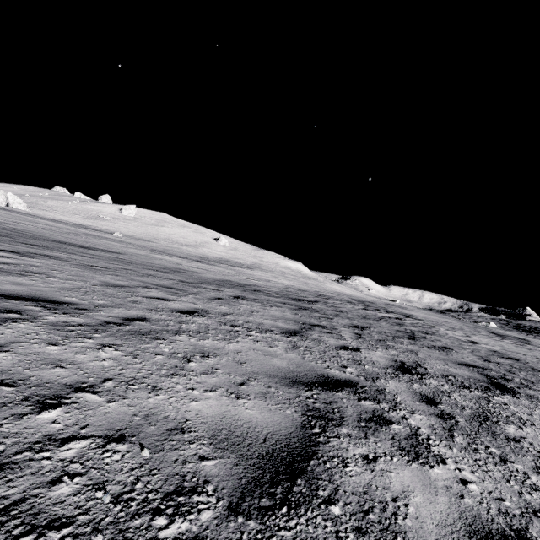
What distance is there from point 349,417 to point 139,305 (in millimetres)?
3912

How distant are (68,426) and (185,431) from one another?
2.12 feet

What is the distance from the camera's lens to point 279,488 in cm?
146

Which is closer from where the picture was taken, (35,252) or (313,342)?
(313,342)

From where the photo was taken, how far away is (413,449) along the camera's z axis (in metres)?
2.19

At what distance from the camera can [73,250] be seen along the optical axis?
1206 centimetres

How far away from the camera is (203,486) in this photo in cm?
135

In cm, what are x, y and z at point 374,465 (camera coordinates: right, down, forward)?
(72, 134, 186)

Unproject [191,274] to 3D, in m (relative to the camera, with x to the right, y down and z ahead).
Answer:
(-4.06, 0.24, 14.03)

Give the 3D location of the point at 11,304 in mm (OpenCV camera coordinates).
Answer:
(-3141, 415, 3279)

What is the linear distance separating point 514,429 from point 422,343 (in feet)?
19.4

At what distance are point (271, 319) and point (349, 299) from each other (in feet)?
82.1

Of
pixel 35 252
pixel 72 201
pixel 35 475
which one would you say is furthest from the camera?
pixel 72 201

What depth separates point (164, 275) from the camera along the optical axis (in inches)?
420

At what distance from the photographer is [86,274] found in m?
6.66

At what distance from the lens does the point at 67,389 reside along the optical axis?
73.4 inches

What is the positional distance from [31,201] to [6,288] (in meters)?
70.3

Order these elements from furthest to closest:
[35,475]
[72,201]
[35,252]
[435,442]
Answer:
1. [72,201]
2. [35,252]
3. [435,442]
4. [35,475]

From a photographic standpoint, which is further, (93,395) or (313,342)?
(313,342)

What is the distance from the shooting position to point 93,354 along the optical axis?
2471 mm

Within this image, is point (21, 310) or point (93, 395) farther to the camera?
point (21, 310)

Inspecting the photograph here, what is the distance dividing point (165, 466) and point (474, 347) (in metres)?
13.9

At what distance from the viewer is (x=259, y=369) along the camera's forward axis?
10.3 ft
